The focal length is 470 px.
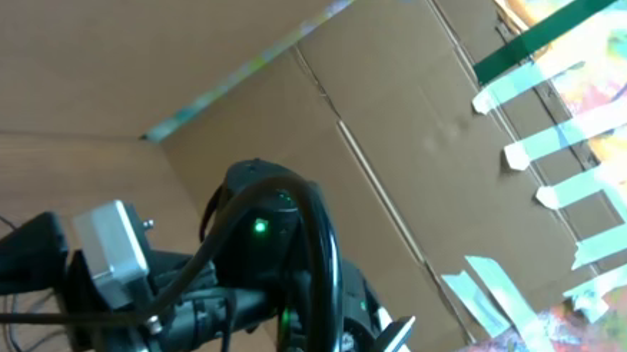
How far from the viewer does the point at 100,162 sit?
98.3 cm

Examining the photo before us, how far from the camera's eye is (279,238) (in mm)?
293

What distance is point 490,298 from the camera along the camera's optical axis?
3.368ft

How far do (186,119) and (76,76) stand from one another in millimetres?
436

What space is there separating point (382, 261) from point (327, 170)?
0.816 ft

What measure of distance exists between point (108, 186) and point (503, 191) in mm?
842

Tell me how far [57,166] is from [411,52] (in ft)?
2.51

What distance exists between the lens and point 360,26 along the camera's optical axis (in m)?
1.09

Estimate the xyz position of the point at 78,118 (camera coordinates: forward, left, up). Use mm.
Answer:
(908, 453, 111)

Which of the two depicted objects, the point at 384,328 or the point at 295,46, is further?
the point at 295,46

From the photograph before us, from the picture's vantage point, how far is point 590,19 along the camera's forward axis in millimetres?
981

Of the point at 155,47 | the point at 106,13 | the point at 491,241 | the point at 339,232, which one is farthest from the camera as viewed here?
the point at 339,232

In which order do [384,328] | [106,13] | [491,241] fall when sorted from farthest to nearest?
[491,241], [106,13], [384,328]

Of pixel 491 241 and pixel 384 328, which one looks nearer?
pixel 384 328

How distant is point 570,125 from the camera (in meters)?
0.99

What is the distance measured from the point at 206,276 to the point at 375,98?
33.23 inches

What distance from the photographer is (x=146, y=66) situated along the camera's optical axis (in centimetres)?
87.5

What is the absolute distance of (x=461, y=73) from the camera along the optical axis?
103.8 centimetres

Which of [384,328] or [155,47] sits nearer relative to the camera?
[384,328]

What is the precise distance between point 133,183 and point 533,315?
937 mm

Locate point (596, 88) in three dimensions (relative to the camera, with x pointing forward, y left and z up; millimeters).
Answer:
(978, -596, 185)

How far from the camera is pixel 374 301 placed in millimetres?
375

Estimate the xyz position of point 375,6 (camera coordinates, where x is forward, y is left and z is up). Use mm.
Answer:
(1077, -142, 383)
